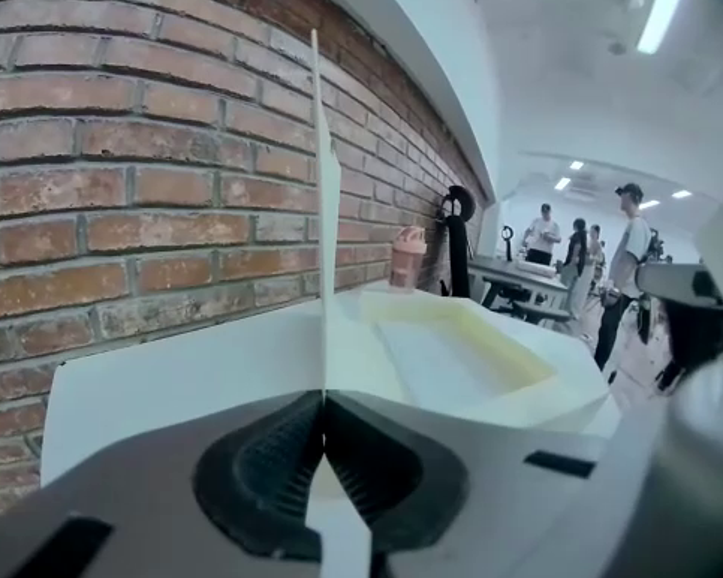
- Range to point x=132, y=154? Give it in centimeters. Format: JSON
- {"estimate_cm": 15.4}
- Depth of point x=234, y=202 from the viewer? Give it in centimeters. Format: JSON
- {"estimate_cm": 29.1}
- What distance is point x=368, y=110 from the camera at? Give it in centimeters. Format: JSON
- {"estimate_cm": 48.8}
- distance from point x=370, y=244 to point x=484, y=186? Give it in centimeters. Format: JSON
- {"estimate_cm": 200.9}
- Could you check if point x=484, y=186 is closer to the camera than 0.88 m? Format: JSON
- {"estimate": false}
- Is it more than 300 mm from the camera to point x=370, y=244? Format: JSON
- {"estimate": true}
